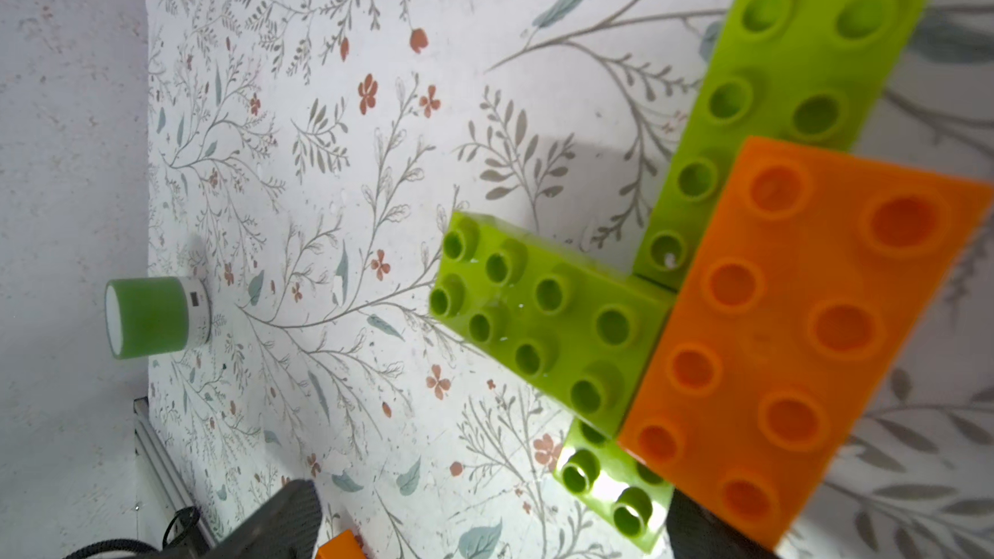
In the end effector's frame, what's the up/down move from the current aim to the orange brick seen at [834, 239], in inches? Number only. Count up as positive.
2.6
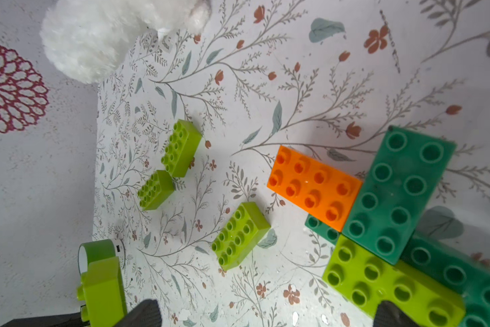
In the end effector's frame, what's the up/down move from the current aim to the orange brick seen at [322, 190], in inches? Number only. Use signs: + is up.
0.9
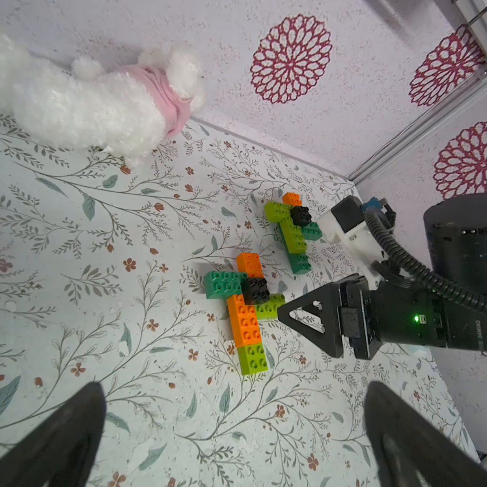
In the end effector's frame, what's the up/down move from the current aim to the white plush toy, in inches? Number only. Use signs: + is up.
2.8
